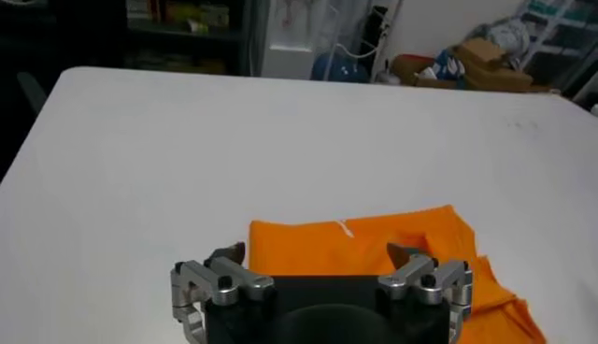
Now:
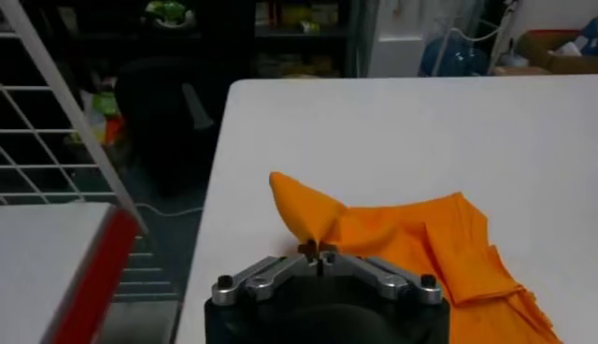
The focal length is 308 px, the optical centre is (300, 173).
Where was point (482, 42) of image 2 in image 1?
[363, 60]
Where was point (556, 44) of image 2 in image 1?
[419, 68]
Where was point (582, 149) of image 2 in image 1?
[429, 151]
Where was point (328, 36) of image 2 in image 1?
[218, 39]
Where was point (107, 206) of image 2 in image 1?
out of view
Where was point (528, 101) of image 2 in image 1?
[389, 108]
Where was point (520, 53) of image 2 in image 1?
[394, 73]
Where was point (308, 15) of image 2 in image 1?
[196, 14]
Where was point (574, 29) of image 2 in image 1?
[431, 57]
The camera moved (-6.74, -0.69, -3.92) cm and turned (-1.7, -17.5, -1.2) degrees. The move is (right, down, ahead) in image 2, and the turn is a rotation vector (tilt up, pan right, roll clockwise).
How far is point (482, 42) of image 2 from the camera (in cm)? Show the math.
Match in image 1: (363, 60)
Lens distortion: small
With the camera's turn undone = (363, 60) rotated by (1.7, 17.5, 1.2) degrees = (476, 37)
Disparity in x = 476 - 482 = -6 px, too small to triangulate
Depth: about 175.4 cm
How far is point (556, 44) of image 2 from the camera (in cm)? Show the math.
Match in image 1: (419, 68)
Lens distortion: small
With the camera's turn undone = (419, 68) rotated by (1.7, 17.5, 1.2) degrees = (552, 40)
Disparity in x = 552 - 556 = -4 px, too small to triangulate
Depth: about 194.2 cm
